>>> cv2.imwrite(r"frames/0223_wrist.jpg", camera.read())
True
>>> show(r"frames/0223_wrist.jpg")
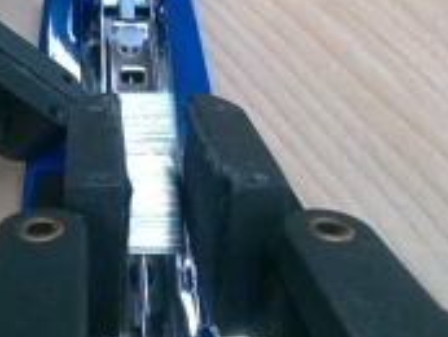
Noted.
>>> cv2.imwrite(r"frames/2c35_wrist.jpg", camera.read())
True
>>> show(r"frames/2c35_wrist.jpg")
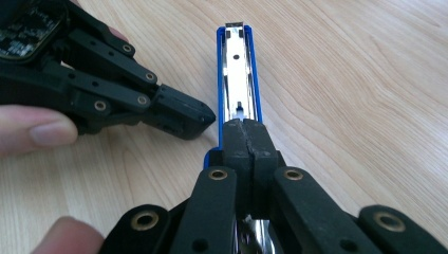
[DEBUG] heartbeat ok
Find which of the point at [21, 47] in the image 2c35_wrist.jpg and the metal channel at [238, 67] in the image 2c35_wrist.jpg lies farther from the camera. the metal channel at [238, 67] in the image 2c35_wrist.jpg
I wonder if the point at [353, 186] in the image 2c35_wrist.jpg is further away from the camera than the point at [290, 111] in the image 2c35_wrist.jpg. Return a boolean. false
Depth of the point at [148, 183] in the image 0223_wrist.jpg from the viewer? 95 mm
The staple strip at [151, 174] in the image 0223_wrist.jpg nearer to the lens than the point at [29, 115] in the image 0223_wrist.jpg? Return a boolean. true
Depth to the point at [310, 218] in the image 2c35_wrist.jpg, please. 53 mm
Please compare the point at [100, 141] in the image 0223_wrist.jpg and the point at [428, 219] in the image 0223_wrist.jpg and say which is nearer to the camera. the point at [100, 141] in the image 0223_wrist.jpg
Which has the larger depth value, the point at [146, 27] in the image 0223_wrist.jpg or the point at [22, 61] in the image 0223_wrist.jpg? the point at [146, 27] in the image 0223_wrist.jpg
